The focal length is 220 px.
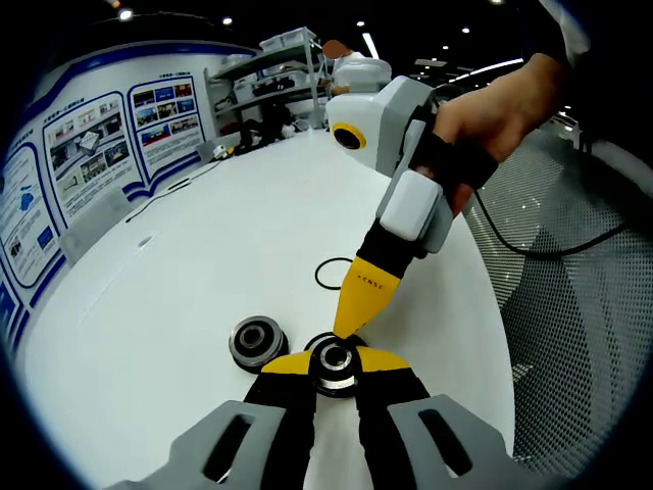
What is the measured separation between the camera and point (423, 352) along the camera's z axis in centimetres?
12.9

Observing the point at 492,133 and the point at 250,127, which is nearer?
the point at 492,133

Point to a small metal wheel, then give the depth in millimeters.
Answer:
[334,359], 124 millimeters

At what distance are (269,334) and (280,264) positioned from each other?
0.101 meters

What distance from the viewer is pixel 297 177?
47.4cm

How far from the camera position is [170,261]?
268mm

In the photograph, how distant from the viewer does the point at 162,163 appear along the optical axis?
1.588 meters

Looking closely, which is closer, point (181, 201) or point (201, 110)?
point (181, 201)

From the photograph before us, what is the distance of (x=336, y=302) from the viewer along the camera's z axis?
178 mm

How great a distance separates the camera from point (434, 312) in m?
0.154

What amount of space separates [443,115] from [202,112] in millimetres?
2821

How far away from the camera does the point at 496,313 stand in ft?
0.450

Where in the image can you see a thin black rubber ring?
(313, 344)

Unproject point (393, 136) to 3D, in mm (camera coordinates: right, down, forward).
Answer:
(40, -74, 121)

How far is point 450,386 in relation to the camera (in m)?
0.104

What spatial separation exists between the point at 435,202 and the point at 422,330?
0.101m

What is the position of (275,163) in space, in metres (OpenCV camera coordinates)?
(-0.177, -0.278, 0.637)

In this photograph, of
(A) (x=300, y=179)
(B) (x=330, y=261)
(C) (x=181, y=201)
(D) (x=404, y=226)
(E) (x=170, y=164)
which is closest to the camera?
(D) (x=404, y=226)

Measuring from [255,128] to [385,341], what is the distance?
1.464 metres
